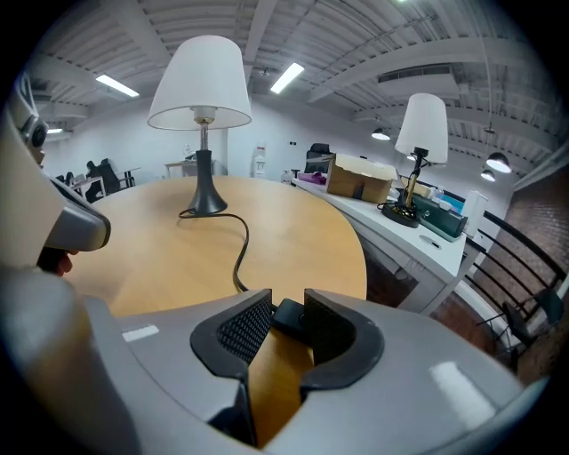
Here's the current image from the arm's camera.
Between the switch near column 290, row 318 and the point at column 288, row 147, the more distant from the lens is the point at column 288, row 147.
The photo places the point at column 347, row 120 at a depth of 3.69 m.
Ranking the point at column 261, row 194 and the point at column 314, row 301 by depth, the farther comes out as the point at column 261, row 194.
The camera sees the point at column 276, row 168 at a depth of 3.88 m.
The camera is separated from the point at column 182, row 173 by 2.86 m.
The real-world distance between the switch near column 290, row 318 and the point at column 276, row 168 is approximately 4.17 m.
